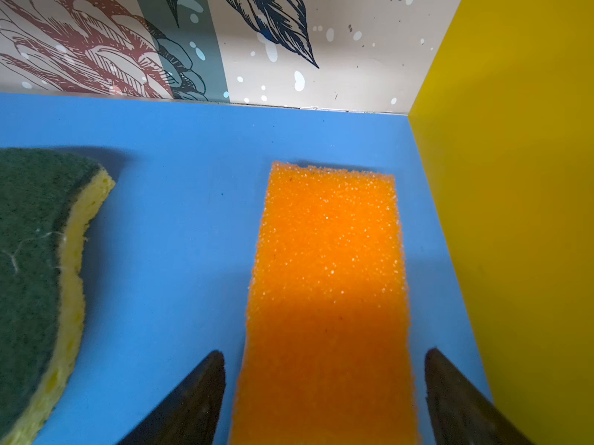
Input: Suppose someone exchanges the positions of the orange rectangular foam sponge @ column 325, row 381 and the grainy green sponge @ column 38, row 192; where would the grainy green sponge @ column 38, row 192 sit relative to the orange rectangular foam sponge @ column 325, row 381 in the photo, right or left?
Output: right
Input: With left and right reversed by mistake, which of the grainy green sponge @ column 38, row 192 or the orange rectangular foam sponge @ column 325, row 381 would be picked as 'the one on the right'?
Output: the grainy green sponge
